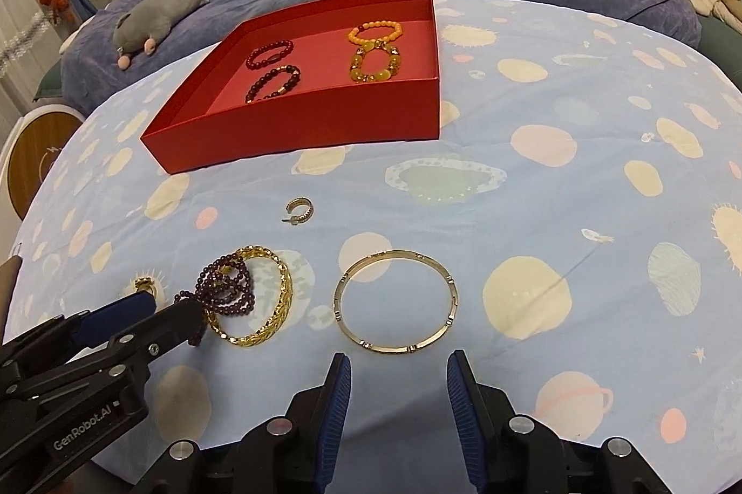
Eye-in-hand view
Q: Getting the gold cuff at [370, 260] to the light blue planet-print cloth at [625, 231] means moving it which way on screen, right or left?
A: Right.
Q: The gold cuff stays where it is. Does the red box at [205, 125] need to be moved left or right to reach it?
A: Right.
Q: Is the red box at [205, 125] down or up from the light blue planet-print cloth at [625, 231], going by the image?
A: Up.
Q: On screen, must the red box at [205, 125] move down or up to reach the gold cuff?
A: Down.
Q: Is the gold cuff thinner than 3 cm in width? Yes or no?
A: No.
